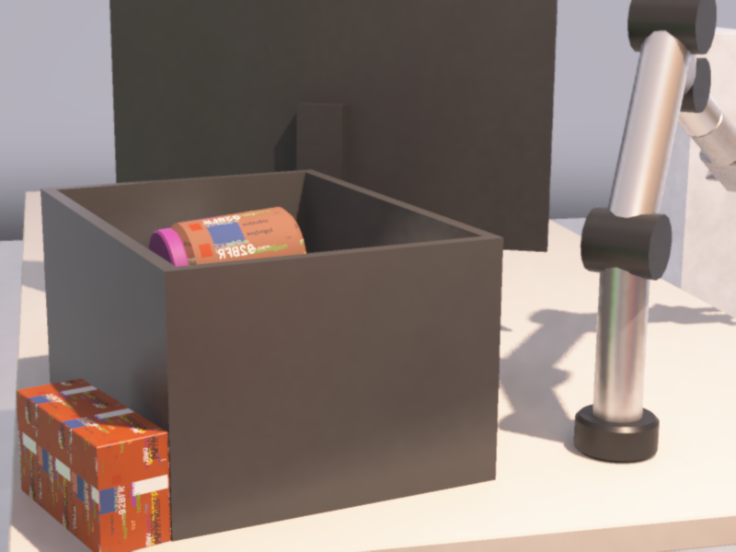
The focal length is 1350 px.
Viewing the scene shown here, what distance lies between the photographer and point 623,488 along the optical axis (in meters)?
1.187

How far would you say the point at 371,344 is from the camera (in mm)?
1116

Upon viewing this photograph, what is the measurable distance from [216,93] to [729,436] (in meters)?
0.726

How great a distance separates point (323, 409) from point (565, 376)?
464 mm

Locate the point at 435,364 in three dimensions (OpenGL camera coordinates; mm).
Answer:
(57, -75, -1148)

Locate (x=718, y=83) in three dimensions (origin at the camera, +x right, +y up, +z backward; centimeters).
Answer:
(69.7, 38.4, -269.5)

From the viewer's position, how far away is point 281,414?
109.2cm

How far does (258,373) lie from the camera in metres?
1.075

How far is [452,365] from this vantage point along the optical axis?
1156 millimetres

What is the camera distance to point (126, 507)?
1044 mm

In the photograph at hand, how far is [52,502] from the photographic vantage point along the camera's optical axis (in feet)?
3.645

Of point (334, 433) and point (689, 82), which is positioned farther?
point (689, 82)

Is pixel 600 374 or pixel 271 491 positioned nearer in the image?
pixel 271 491

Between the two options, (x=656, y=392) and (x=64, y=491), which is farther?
(x=656, y=392)

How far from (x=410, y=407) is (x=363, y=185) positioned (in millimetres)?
523

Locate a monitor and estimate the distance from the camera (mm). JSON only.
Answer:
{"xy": [347, 99], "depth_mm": 1600}

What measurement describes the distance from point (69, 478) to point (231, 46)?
70.0 centimetres

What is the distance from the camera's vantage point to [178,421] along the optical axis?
1.053 metres
